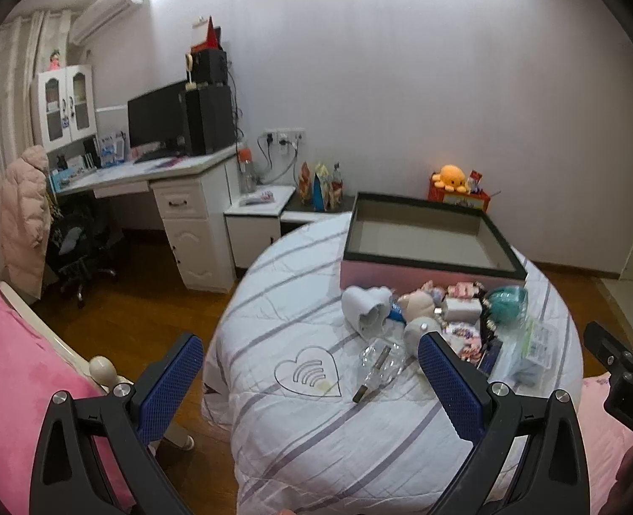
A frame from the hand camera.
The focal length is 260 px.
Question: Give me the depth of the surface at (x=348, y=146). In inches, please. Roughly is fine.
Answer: 53

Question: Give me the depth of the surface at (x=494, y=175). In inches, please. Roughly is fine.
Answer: 49

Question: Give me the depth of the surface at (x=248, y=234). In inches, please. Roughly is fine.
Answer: 51

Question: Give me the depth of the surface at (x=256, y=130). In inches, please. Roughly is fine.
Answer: 53

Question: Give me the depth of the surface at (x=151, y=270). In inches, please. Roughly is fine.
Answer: 61

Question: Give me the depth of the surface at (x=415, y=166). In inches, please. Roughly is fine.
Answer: 53

